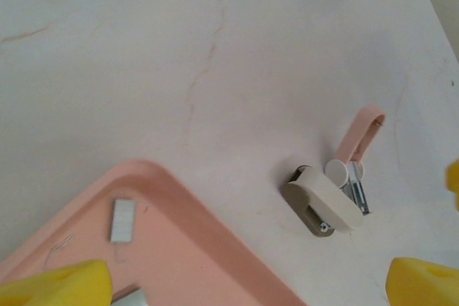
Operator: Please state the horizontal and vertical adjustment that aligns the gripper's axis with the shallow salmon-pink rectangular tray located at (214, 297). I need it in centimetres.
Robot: left by 2.2 centimetres and down by 10.4 centimetres
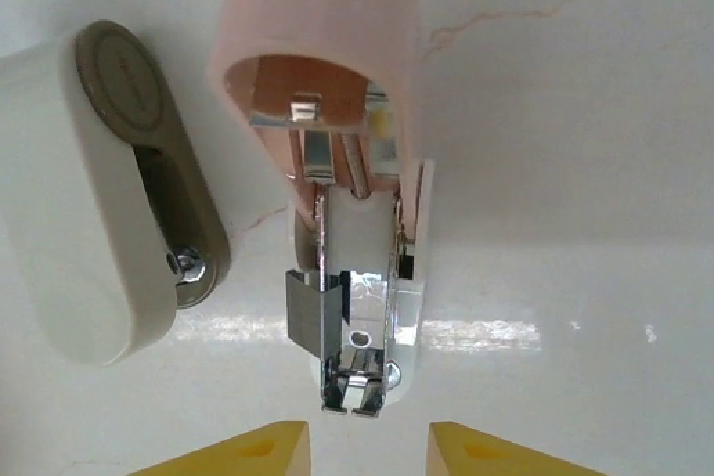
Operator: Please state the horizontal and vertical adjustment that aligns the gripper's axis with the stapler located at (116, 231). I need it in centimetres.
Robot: left by 4.6 centimetres and up by 3.1 centimetres
